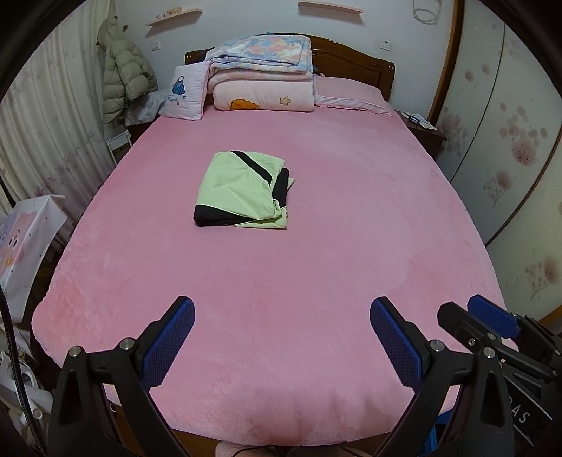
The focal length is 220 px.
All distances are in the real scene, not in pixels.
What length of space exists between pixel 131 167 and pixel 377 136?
140.7cm

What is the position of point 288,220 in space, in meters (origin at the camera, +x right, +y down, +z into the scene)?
(0.028, -0.059, 0.709)

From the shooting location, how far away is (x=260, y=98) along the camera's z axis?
1153mm

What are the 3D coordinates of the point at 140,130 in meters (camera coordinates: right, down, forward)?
(-1.287, -0.992, 1.507)

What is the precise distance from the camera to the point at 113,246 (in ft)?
2.05

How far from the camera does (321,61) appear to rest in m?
1.32

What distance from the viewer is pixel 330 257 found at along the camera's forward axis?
63.5 centimetres

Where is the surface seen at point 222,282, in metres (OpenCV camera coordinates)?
(-0.160, 0.120, 0.574)

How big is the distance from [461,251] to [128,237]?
1.31m

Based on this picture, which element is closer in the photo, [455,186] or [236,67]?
[236,67]

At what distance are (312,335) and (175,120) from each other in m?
1.46

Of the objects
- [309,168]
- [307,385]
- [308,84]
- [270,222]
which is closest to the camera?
[307,385]

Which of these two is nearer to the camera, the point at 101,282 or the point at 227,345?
the point at 227,345

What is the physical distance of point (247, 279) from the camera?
1.908ft

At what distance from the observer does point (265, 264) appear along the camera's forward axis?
2.005 feet

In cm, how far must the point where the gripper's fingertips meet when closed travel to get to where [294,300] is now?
44.2

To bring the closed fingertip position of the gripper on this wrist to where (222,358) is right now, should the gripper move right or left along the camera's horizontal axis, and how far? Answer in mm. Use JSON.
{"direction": "left", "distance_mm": 139}

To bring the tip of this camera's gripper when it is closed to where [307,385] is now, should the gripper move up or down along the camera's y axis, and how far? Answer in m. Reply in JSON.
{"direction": "down", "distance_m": 0.309}

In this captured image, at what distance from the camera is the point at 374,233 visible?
694 mm

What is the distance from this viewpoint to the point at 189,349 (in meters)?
0.46

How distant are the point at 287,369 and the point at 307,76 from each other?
4.715 ft

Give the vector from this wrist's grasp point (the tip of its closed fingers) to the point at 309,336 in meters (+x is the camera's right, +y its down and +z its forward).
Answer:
(0.074, 0.208, 0.364)

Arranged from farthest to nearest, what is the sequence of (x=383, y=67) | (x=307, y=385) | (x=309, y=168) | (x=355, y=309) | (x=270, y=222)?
(x=383, y=67) → (x=309, y=168) → (x=270, y=222) → (x=355, y=309) → (x=307, y=385)

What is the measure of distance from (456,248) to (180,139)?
1450mm

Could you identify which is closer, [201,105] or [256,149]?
[256,149]

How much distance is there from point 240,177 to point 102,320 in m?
0.67

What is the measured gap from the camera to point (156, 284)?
1.833 ft
